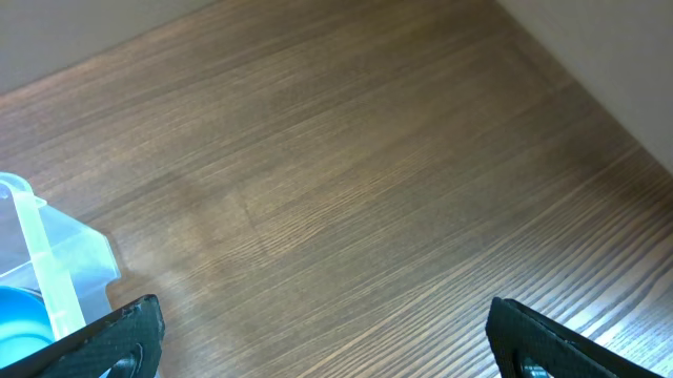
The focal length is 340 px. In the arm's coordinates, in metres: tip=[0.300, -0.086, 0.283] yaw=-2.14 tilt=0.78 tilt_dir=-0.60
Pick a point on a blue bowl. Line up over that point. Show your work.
Blue bowl: at (26, 334)
Going straight down, the gripper lands at: (323, 312)
Offset right in the image ≈ -0.282 m
Offset up in the image ≈ -0.024 m
Image right, in the arm's axes = (cos(yaw), sin(yaw)) = (cos(-2.14), sin(-2.14)) = (-0.539, -0.842)
Image up, in the arm's axes = (-sin(yaw), cos(yaw)) = (0.842, -0.539)
Move = offset right * image right + offset up * image up = -0.282 * (-0.539, -0.842) + (-0.024) * (0.842, -0.539) = (0.132, 0.250) m
New position = tip + move = (0.300, -0.086) + (0.132, 0.250) = (0.432, 0.164) m
Distance to move = sqrt(0.132^2 + 0.250^2) = 0.283 m
Already lined up (within 0.02 m)? 0.283 >= 0.02, so no
